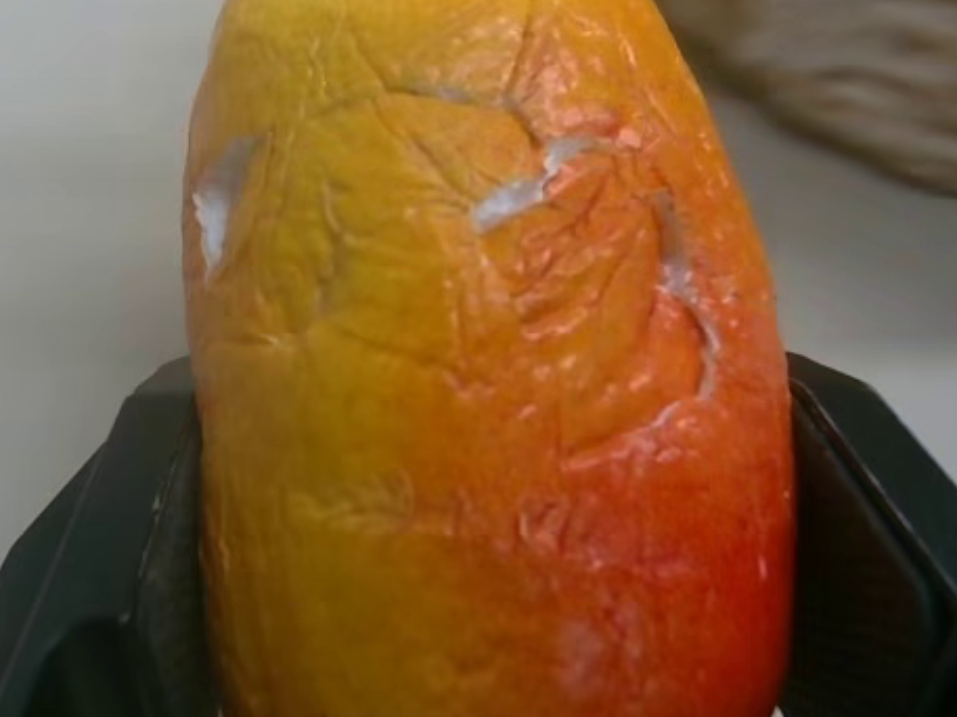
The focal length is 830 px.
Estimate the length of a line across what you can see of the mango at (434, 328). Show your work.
Actual size ≈ 4.8 cm
Opposite edges: (192, 344), (775, 306)
Apparent size = √((775 − 192)² + (344 − 306)²) = 584 px
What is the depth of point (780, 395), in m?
0.067
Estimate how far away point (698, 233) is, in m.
0.065
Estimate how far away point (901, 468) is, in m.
0.064
